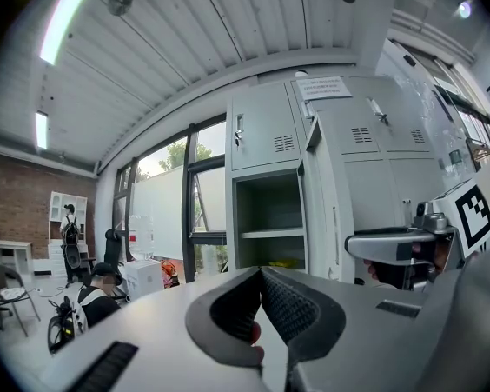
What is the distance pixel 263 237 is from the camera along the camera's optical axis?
0.426m

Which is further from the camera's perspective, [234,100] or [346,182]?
[234,100]

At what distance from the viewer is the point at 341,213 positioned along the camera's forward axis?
0.147 m

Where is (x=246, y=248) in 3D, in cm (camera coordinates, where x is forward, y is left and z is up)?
(53.6, -0.3, -22.3)

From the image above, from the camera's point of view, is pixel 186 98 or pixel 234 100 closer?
pixel 234 100

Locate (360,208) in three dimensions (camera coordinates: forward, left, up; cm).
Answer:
(31.2, -34.8, -3.6)

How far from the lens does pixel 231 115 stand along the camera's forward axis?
0.559 metres

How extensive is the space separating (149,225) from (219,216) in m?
0.749

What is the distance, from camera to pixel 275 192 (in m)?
0.815

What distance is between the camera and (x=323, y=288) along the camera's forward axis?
6.0cm

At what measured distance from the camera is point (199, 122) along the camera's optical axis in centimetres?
168.0

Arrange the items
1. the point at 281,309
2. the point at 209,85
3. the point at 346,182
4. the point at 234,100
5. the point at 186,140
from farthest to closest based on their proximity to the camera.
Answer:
the point at 186,140, the point at 209,85, the point at 234,100, the point at 346,182, the point at 281,309

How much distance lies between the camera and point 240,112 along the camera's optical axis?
546 mm

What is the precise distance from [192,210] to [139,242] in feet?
2.143

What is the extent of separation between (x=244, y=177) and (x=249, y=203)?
0.187m

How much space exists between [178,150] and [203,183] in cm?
71.0

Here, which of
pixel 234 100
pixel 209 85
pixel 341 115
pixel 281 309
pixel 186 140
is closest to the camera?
pixel 281 309

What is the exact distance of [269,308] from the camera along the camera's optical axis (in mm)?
80

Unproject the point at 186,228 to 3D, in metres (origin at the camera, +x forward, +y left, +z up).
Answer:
(1.387, 0.658, -0.351)

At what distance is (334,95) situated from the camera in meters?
0.395

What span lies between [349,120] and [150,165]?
263.4 centimetres

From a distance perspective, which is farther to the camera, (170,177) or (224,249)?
(170,177)

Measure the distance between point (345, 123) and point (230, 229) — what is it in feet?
1.894
